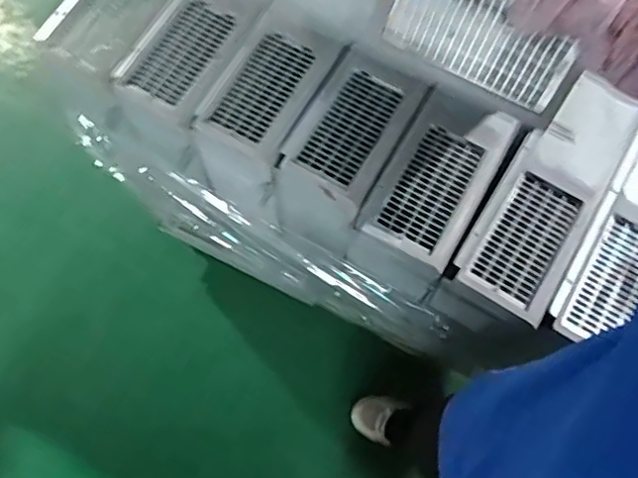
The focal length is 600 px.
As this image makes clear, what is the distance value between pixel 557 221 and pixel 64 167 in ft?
4.173

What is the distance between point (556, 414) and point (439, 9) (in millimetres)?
327

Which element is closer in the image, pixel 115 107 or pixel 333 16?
pixel 333 16

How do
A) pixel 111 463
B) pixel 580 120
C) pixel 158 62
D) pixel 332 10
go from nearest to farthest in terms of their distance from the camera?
pixel 332 10 → pixel 580 120 → pixel 158 62 → pixel 111 463

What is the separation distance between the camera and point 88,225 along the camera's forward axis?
62.69 inches

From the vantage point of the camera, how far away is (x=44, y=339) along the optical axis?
5.186 feet

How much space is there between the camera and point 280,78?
76.1cm

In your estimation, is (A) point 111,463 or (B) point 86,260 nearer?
(A) point 111,463

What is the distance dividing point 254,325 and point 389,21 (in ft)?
4.189

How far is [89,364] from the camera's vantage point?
160.2 cm

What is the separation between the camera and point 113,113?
0.819 meters

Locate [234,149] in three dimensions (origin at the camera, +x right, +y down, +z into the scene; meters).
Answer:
(-0.102, -0.107, 0.725)

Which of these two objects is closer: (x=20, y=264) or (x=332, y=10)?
(x=332, y=10)

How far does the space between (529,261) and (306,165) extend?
0.282 metres

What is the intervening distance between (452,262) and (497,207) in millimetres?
92

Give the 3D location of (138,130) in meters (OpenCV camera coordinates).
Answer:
(-0.246, -0.148, 0.822)

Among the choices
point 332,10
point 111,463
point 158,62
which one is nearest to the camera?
point 332,10

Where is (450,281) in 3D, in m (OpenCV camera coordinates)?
(0.151, 0.049, 0.691)

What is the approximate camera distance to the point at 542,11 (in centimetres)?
42.2

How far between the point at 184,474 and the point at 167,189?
2.728 ft

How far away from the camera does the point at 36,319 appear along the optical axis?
62.22 inches

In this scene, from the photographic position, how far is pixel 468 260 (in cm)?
68.2

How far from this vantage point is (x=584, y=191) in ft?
2.310
